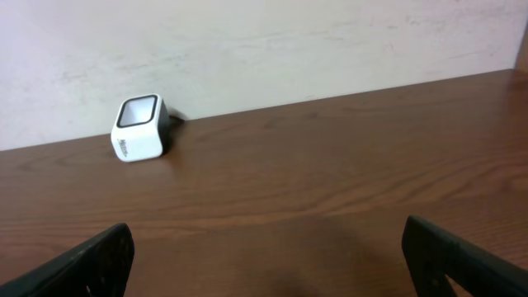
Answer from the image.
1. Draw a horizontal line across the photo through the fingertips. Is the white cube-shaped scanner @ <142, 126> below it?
No.
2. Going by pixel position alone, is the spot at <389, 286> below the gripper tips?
Yes.
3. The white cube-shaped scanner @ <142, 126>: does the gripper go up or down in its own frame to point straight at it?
Move the gripper down.
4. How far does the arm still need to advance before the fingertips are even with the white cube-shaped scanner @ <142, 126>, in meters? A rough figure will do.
It's 0.37m.
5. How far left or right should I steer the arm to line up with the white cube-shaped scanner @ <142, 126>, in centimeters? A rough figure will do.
Roughly 21cm to the left.
